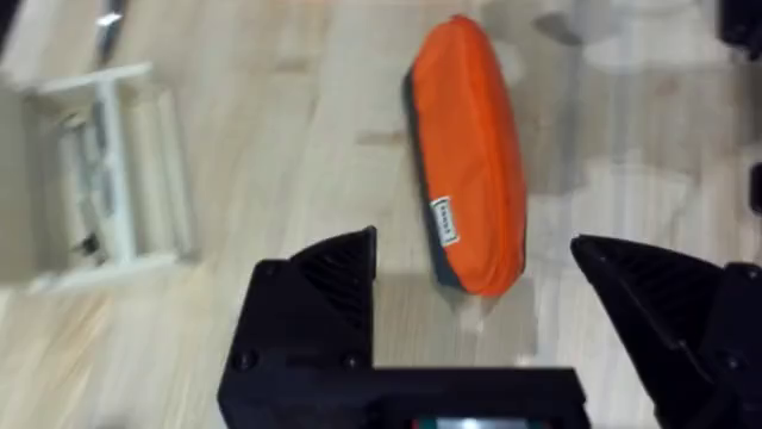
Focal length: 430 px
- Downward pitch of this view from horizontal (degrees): 78 deg
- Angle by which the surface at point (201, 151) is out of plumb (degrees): 90 deg
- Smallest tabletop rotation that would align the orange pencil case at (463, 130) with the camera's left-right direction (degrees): 82 deg
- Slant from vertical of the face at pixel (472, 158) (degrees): 25 deg
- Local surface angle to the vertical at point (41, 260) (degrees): 9 deg
